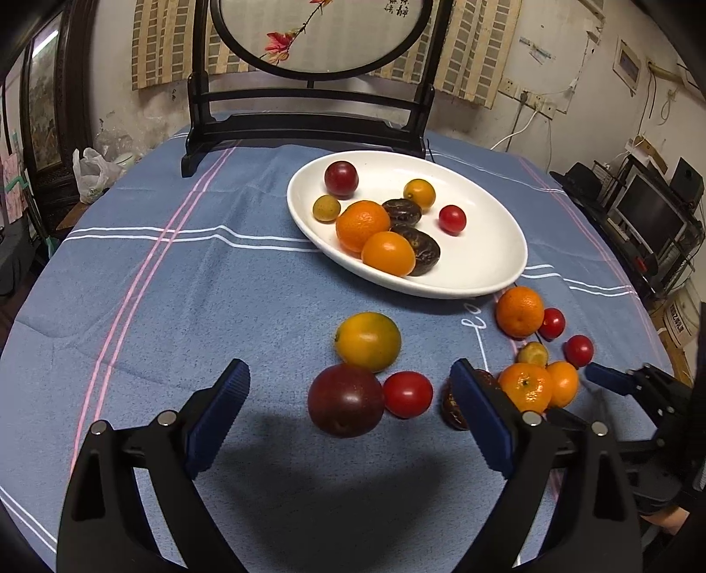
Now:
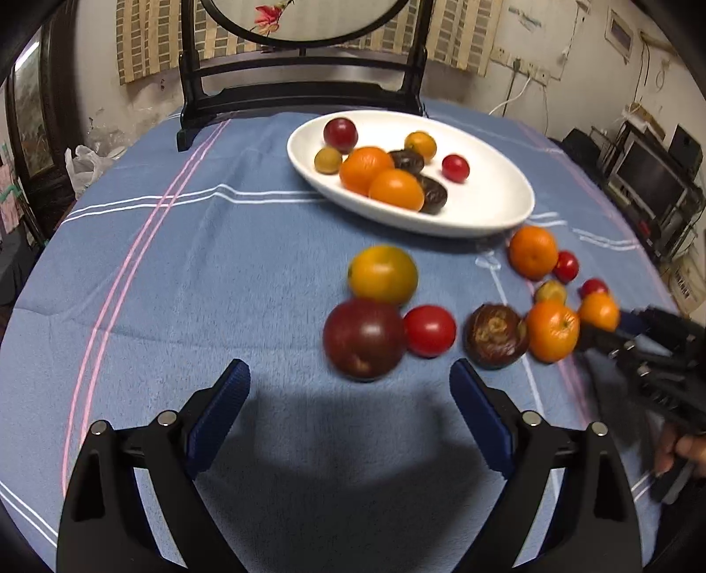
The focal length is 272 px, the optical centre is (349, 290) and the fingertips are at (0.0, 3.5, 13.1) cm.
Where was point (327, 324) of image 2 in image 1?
[312, 390]
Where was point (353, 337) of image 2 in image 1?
[335, 405]
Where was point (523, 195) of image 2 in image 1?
[516, 250]
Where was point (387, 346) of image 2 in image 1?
[364, 412]
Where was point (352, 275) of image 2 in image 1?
[339, 341]
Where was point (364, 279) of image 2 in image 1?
[349, 347]
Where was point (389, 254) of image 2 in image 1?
[375, 323]
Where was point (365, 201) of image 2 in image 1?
[357, 264]
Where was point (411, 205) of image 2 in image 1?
[402, 269]
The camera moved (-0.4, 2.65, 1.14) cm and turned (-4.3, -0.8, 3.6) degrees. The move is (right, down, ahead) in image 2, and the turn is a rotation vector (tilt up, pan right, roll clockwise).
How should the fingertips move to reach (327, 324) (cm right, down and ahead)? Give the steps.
Match in image 1: (312, 390)
Lens distortion: too large to triangulate
Depth by eye ≈ 12.6 cm
Right of the camera = (x - centre x) · depth / focal length = (327 - 349) · 12.6 / 272 = -1.0 cm
Down from the camera = (y - centre y) · depth / focal length = (324 - 290) · 12.6 / 272 = 1.6 cm
From the fingertips = (right, down, depth) - fingertips = (-1.0, 1.6, 12.6) - (0.0, 3.5, 13.1) = (-1.0, -1.9, -0.5) cm
Would the fingertips close on that exact spot? no
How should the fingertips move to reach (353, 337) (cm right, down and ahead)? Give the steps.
Match in image 1: (335, 405)
Lens distortion: too large to triangulate
Depth by eye ≈ 11.6 cm
Right of the camera = (x - centre x) · depth / focal length = (353 - 349) · 11.6 / 272 = 0.2 cm
Down from the camera = (y - centre y) · depth / focal length = (337 - 290) · 11.6 / 272 = 2.0 cm
From the fingertips = (right, down, depth) - fingertips = (0.2, 2.0, 11.6) - (0.0, 3.5, 13.1) = (0.2, -1.5, -1.5) cm
Would the fingertips close on that exact spot? maybe
